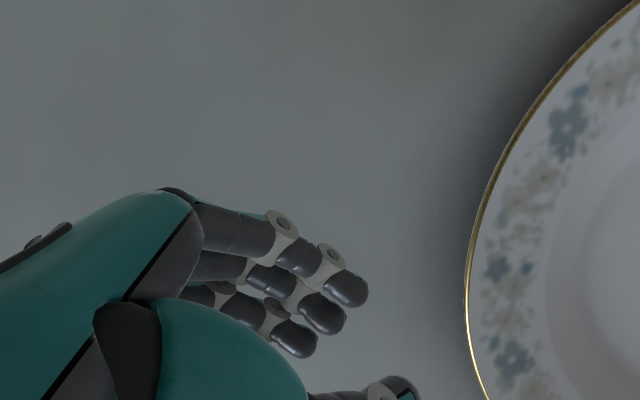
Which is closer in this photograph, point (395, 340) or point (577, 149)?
point (577, 149)

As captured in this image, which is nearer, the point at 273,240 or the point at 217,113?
the point at 273,240

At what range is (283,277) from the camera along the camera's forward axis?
12.1cm

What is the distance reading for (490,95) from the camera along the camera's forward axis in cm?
16.2

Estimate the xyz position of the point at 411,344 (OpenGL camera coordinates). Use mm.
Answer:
(40, -63, -192)

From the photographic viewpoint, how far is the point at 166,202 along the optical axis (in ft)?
0.265

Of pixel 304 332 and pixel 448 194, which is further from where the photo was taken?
pixel 448 194

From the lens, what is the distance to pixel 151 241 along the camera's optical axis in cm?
6.9

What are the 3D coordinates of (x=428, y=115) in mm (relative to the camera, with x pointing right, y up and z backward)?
(40, 31, -164)

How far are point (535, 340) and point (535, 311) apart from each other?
1.2cm

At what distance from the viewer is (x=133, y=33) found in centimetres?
15.7

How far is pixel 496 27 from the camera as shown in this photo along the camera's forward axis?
0.155 metres

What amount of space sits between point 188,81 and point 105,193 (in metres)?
0.056

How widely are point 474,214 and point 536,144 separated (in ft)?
0.137

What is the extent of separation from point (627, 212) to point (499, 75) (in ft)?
0.233

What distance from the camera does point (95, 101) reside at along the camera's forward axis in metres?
0.164

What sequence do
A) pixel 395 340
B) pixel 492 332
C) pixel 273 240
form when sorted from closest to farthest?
pixel 273 240
pixel 492 332
pixel 395 340

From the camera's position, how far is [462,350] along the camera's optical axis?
0.633 feet

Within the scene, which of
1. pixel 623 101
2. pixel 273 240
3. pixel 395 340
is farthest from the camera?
pixel 395 340

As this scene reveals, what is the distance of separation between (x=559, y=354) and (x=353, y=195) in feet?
0.329

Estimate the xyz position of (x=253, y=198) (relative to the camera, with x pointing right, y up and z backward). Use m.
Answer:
(-0.026, 0.001, -0.174)

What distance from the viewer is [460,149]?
0.550 feet

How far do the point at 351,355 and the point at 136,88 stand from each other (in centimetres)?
14.0
